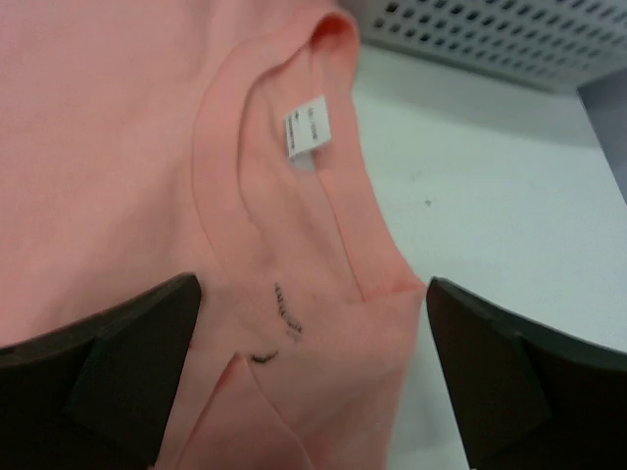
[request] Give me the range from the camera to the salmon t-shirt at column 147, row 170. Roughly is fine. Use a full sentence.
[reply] The salmon t-shirt appears at a camera distance of 174 millimeters.
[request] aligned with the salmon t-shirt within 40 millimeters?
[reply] no
